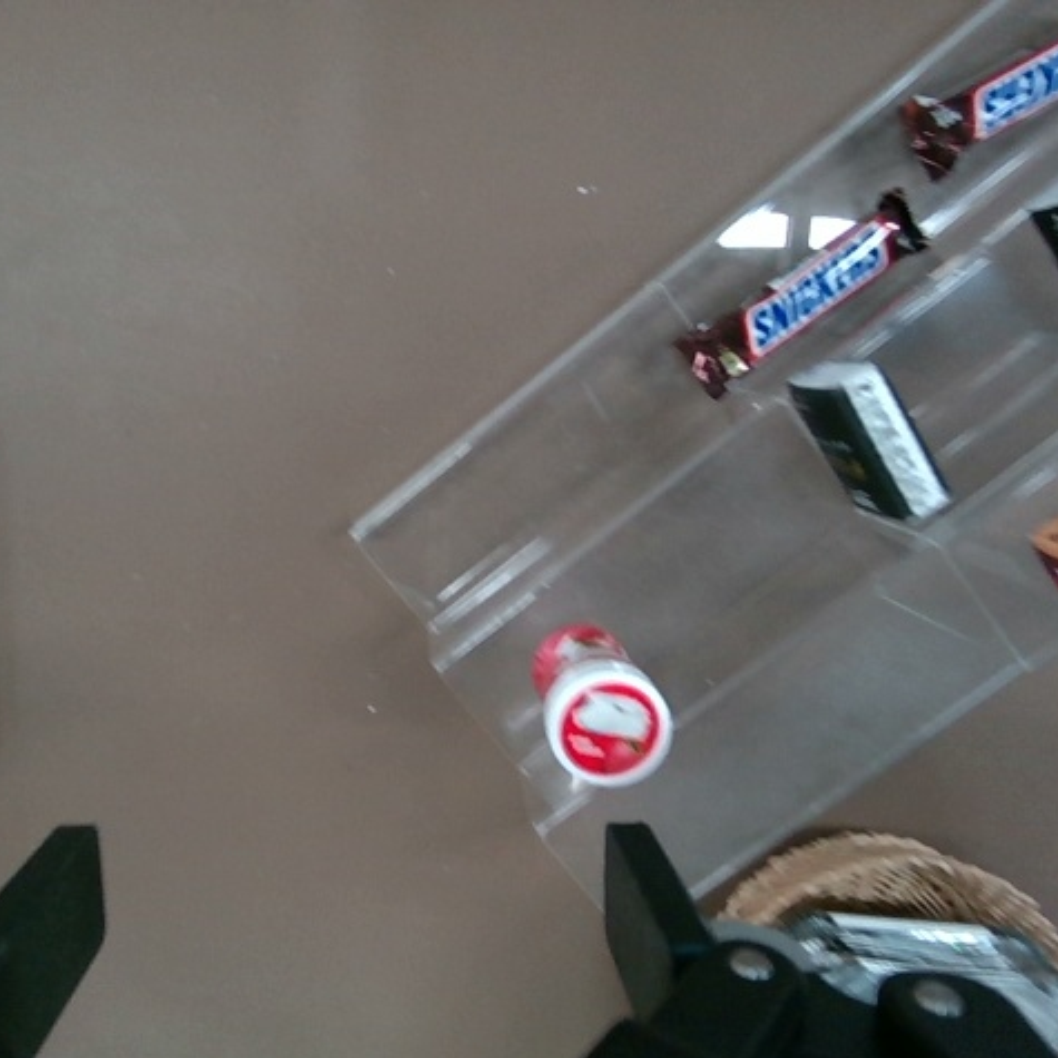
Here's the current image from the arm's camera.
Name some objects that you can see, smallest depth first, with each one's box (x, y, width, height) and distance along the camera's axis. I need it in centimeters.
red white bottle: [532, 624, 141, 162], 38.3 cm
black package: [788, 361, 161, 158], 38.5 cm
chocolate candy bar: [675, 189, 252, 210], 48.0 cm

